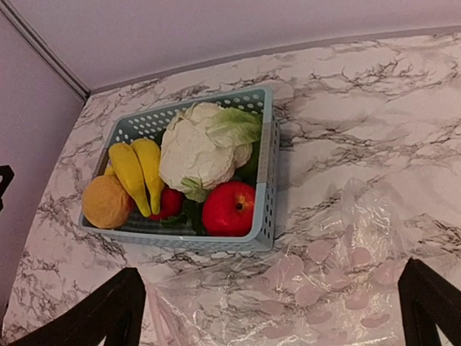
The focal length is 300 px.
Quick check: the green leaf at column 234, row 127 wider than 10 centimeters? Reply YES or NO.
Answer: NO
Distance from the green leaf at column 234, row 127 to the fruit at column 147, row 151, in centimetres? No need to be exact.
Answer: 13 centimeters
